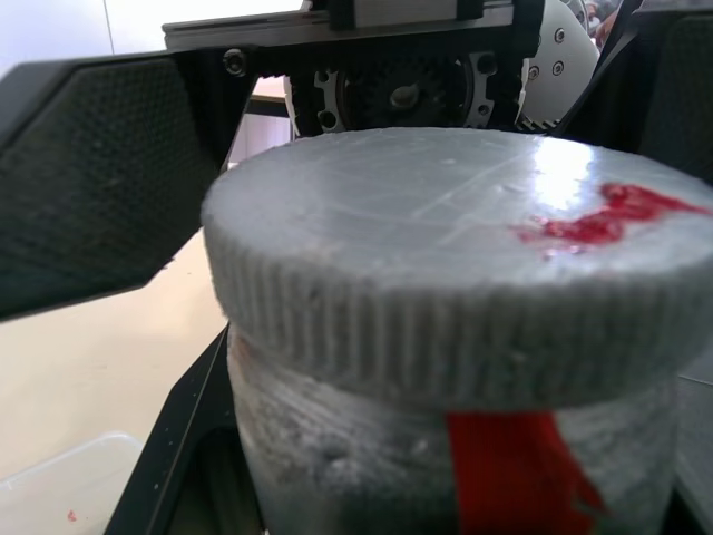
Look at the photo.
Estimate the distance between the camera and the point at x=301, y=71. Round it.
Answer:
Roughly 4 in.
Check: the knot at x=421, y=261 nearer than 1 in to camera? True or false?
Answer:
I can't tell, because I don't see any knot.
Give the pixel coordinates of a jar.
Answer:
x=369, y=457
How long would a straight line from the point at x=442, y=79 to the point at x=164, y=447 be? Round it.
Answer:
Roughly 4 in.
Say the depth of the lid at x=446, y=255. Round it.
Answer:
Roughly 2 in.
